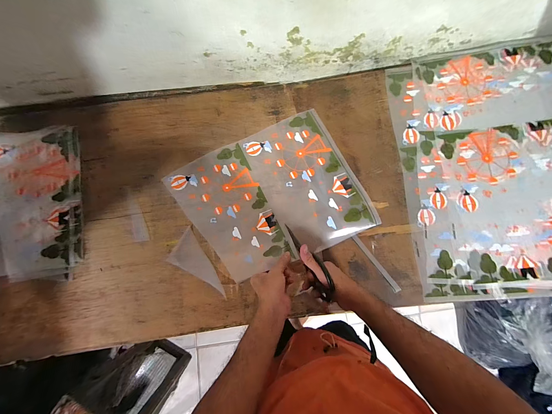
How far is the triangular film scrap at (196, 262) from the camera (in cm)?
56.7
